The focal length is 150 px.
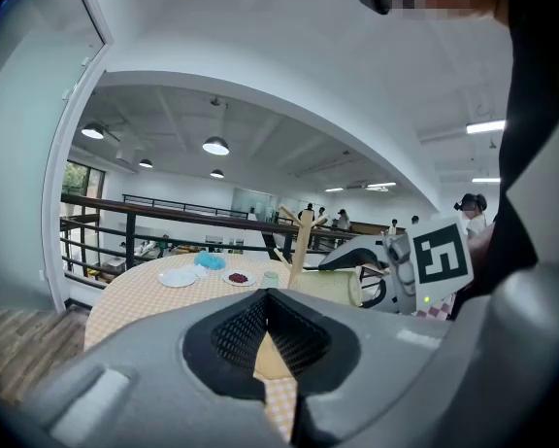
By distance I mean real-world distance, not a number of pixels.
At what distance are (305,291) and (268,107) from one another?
1.66 metres

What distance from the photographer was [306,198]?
7122 millimetres

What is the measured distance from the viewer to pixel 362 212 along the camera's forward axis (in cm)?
612.5

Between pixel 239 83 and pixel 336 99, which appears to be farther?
pixel 336 99

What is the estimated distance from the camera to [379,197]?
224.95 inches

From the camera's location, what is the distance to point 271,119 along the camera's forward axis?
10.806ft

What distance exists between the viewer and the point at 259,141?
4497mm

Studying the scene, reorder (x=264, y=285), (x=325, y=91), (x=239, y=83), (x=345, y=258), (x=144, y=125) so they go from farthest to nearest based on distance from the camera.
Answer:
(x=144, y=125), (x=325, y=91), (x=239, y=83), (x=264, y=285), (x=345, y=258)

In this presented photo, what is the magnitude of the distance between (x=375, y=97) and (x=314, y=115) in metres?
1.62

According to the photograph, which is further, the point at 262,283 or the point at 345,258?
the point at 262,283

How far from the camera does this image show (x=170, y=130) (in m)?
3.42

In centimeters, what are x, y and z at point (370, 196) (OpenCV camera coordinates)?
(405.7, -117.7, 597.3)

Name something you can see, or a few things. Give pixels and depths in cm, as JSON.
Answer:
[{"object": "white plate", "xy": [177, 278], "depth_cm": 47.7}, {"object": "trunk", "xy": [299, 248], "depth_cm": 26.4}, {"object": "small green cup", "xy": [270, 279], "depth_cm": 50.6}]

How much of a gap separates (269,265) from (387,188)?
20.888 ft

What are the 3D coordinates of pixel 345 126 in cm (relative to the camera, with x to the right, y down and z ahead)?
(80.2, -113.2, 146.4)

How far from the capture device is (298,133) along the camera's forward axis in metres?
3.82

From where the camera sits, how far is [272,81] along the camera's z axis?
1.05 meters

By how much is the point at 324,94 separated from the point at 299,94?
0.38m
